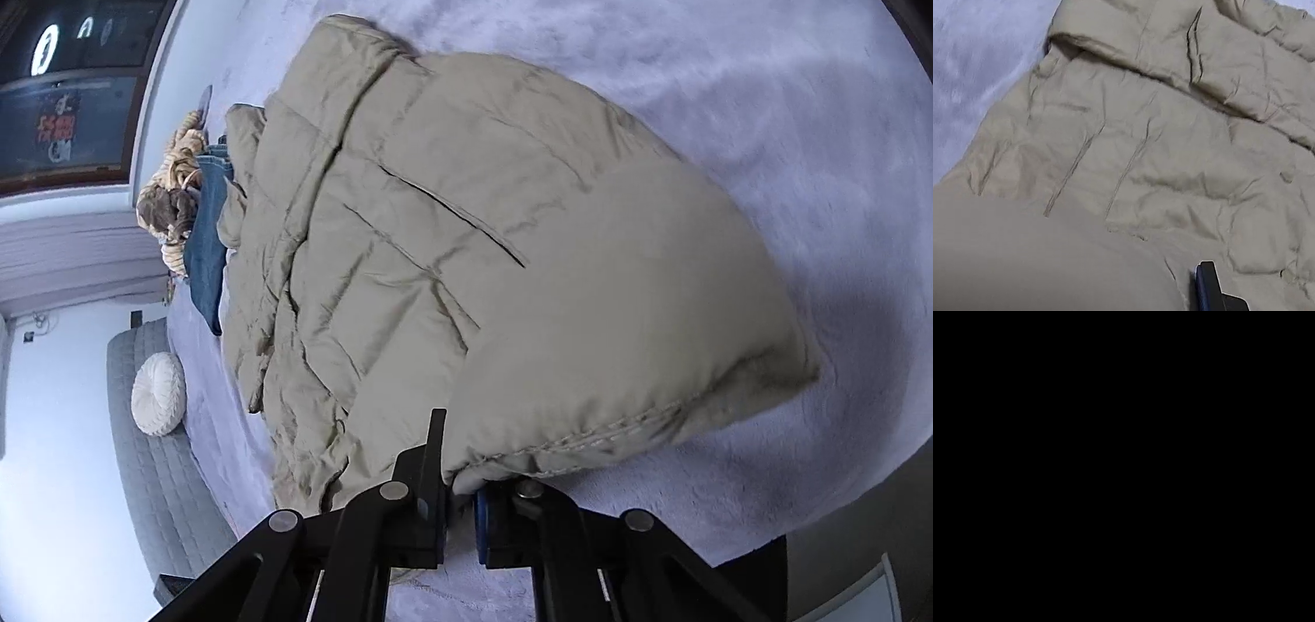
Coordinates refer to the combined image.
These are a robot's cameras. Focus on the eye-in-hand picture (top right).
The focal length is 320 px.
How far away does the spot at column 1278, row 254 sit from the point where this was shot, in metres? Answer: about 0.254 m
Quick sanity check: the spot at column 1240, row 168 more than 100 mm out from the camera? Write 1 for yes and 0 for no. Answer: 1
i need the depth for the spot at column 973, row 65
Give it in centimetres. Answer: about 27.3 cm
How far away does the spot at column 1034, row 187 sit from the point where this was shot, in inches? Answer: about 8.7 in
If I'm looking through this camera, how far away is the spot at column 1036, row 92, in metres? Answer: about 0.266 m
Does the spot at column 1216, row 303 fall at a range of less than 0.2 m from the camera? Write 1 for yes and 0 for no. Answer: 1
